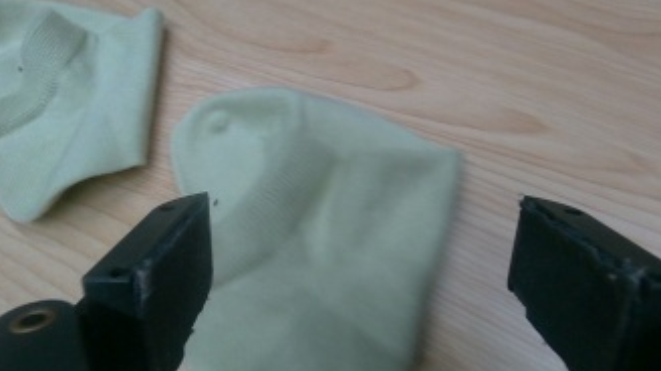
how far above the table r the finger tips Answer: I'd estimate 3.5 cm.
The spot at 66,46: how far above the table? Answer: It's 1.6 cm up.
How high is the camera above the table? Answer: The camera is at 13.9 cm.
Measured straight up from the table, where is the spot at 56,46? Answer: It's 1.8 cm up.
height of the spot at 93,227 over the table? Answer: Its height is 0.0 cm.
